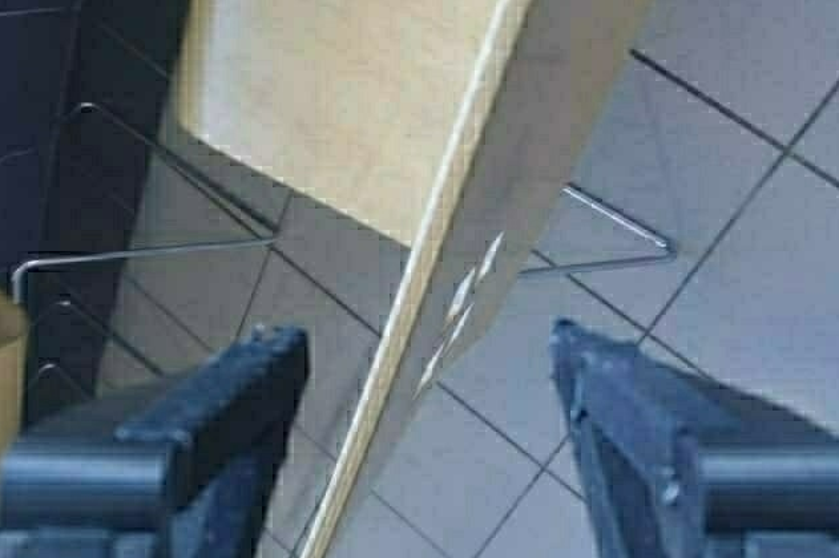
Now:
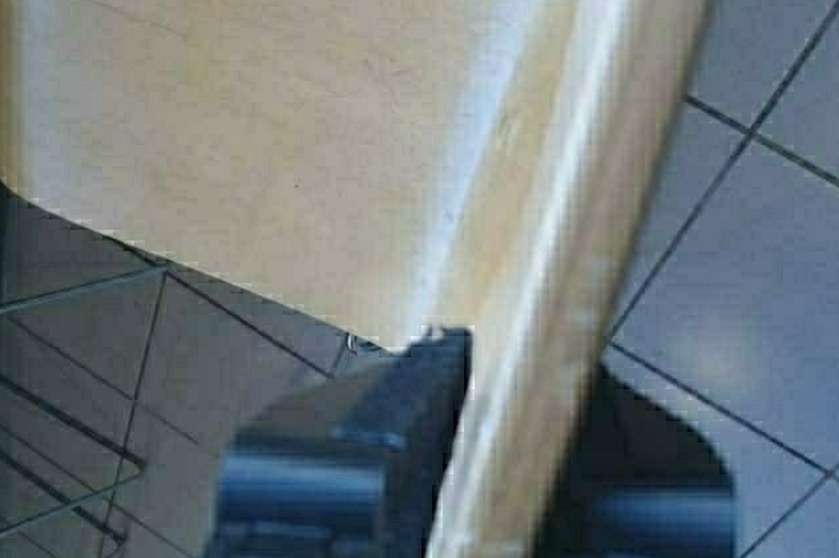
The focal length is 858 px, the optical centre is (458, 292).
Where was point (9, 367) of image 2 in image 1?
[122, 323]
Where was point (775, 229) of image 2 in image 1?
[796, 240]
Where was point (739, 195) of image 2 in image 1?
[767, 208]
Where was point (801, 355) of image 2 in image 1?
[812, 356]
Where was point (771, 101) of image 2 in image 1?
[798, 128]
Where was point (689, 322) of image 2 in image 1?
[716, 319]
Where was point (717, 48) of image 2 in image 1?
[755, 81]
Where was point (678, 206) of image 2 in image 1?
[714, 214]
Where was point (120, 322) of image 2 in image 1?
[224, 288]
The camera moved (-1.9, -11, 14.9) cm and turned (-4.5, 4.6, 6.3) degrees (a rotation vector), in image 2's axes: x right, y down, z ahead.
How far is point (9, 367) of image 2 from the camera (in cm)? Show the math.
In image 1: (122, 323)
Lens distortion: small
With the camera's turn undone = (122, 323) rotated by (4.5, -4.6, -6.3) degrees = (42, 297)
Disparity in y = 297 - 367 = -70 px
Pixels from centre = 297 - 292 = 5 px
Depth = (focal length * move down - pixels from centre * move ahead) / disparity = (858 * (-11) - 5 * 14.9) / (-70) = (-9438 - 74.5) / (-70) = -9512.5 / (-70) = 135.9 cm
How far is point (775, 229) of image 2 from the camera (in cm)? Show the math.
In image 1: (796, 240)
Lens distortion: small
With the camera's turn undone = (796, 240) rotated by (4.5, -4.6, -6.3) degrees = (710, 142)
Disparity in y = 142 - 229 = -87 px
Pixels from centre = 142 - 292 = -150 px
Depth = (focal length * move down - pixels from centre * move ahead) / disparity = (858 * (-11) - (-150) * 14.9) / (-87) = (-9438 - (-2235)) / (-87) = -7203 / (-87) = 82.8 cm
